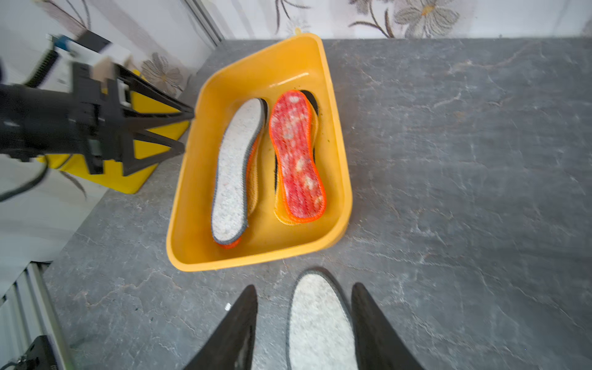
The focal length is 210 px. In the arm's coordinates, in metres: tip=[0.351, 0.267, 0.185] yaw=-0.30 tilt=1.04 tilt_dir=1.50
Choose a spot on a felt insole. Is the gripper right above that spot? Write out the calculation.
Felt insole: at (229, 207)
Where the gripper would land: (355, 307)
Gap right in the image ≈ -0.158 m
Gap up in the image ≈ 0.115 m
Image right, in the arm's axes = (cos(yaw), sin(yaw)) = (cos(-0.30), sin(-0.30)) = (0.955, -0.296)
Image up, in the arm's axes = (-sin(yaw), cos(yaw)) = (0.296, 0.955)
Move = gap right * image right + gap up * image up = -0.158 * (0.955, -0.296) + 0.115 * (0.296, 0.955) = (-0.117, 0.157) m
New position = tip + move = (0.351, 0.267) + (-0.117, 0.157) = (0.234, 0.424) m
Distance to move = sqrt((-0.117)^2 + 0.157^2) = 0.196 m
Lined up (within 0.02 m)? 0.196 >= 0.02, so no
